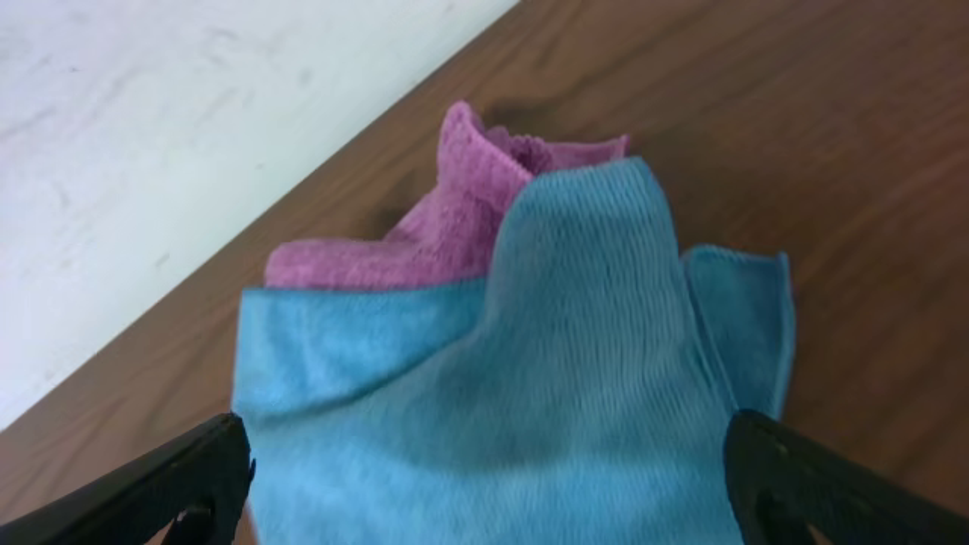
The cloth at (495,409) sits eight centimetres from the gripper's fingertips.
